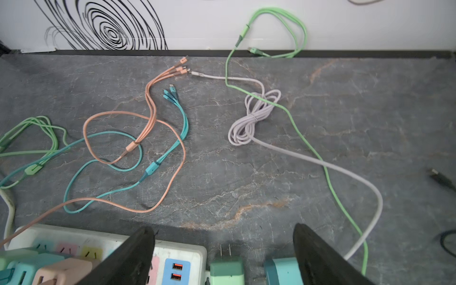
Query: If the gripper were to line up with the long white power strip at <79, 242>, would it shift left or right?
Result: left
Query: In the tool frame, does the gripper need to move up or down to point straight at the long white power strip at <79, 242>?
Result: down
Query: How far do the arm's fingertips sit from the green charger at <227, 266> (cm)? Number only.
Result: 14.4
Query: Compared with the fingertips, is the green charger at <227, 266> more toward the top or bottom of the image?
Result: bottom
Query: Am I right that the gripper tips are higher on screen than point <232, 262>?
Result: yes
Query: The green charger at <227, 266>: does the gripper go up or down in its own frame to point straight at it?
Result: down
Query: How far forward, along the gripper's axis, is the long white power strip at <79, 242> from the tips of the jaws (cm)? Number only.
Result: 8.5
